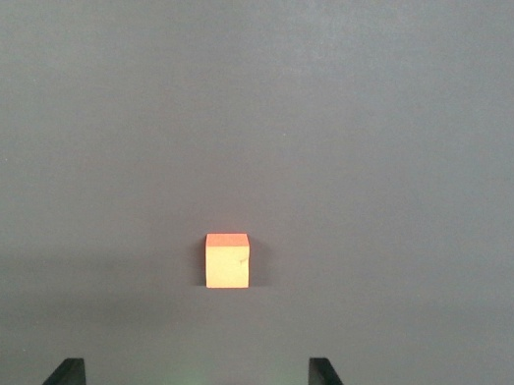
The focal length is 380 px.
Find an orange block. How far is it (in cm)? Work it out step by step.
Position in the image: (226, 249)
Endpoints: (227, 234), (227, 287)
Span in the image = 287 - 234 = 53 px
True span ~ 7.9 cm
Depth = focal length * true span / span in the image = 380 * 7.9 / 53 = 56.6 cm
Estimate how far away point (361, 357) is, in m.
0.642
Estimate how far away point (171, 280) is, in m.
0.605
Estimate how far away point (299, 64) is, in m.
0.512
